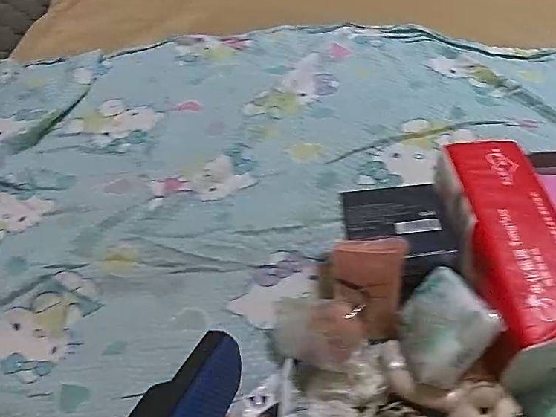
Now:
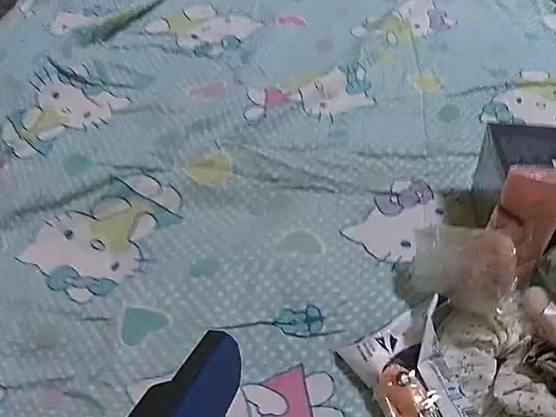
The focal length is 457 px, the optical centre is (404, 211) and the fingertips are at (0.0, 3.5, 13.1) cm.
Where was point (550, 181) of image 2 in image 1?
[375, 250]
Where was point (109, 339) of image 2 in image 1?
[52, 410]
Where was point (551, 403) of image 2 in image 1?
out of view
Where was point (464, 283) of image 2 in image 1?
[312, 348]
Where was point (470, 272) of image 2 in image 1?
[313, 339]
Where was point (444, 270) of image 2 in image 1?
[293, 338]
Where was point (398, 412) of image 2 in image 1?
out of view
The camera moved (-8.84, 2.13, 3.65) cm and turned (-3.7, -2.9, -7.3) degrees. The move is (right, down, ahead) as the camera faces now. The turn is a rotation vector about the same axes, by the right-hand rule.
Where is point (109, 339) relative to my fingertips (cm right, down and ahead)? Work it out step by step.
In image 1: (52, 410)
Lens distortion: too large to triangulate
Estimated depth ≈ 22.4 cm
Right of the camera ≈ -17.6 cm
Down from the camera ≈ 7.6 cm
Offset = (right, down, depth) - fingertips = (-17.6, 7.6, 22.4) - (0.0, 3.5, 13.1) = (-17.6, 4.1, 9.3) cm
Between the fingers? no
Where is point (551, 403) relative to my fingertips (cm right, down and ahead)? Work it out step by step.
In image 1: out of view, so can't triangulate
Estimated depth ≈ 22.4 cm
Right of the camera ≈ 8.0 cm
Down from the camera ≈ 10.5 cm
Offset = (right, down, depth) - fingertips = (8.0, 10.5, 22.4) - (0.0, 3.5, 13.1) = (8.0, 7.0, 9.3) cm
Between the fingers? no
